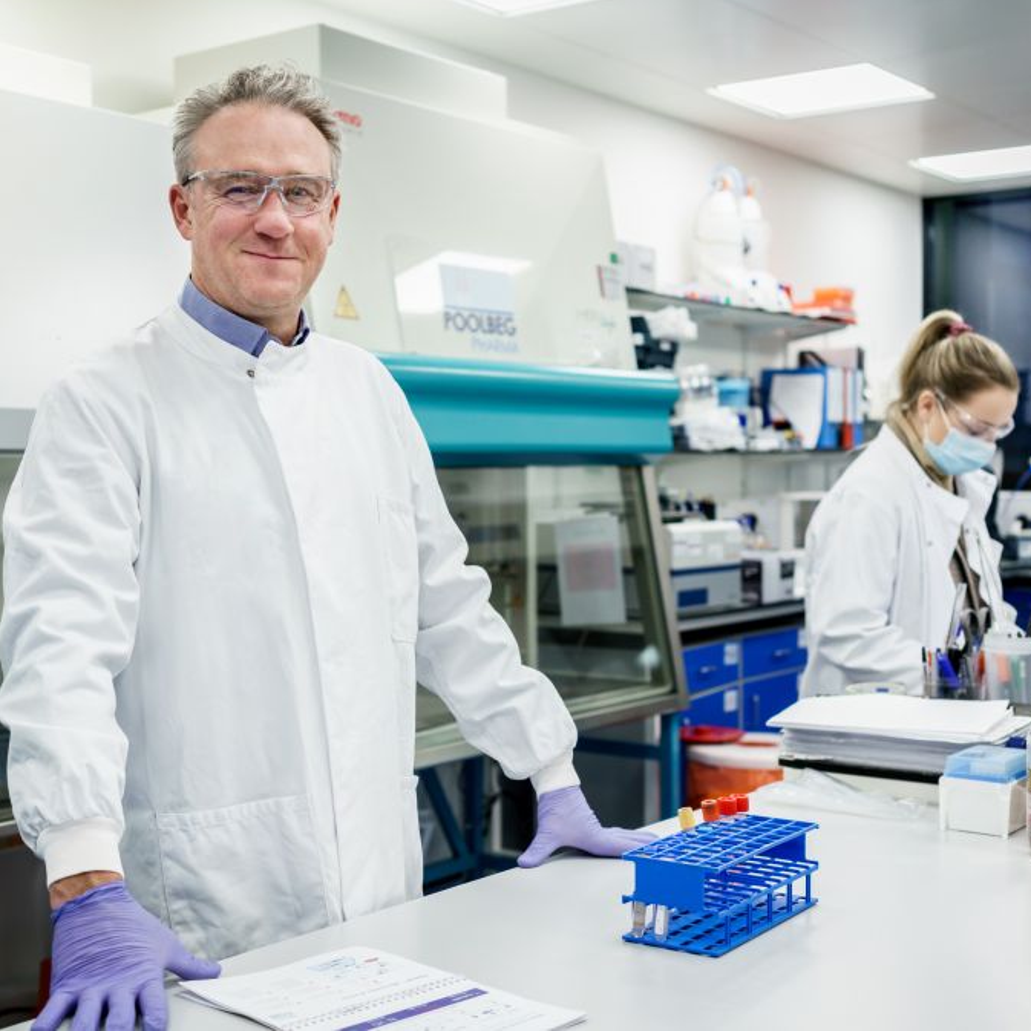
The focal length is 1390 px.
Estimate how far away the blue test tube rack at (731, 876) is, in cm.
133.8
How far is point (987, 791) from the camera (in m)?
1.75
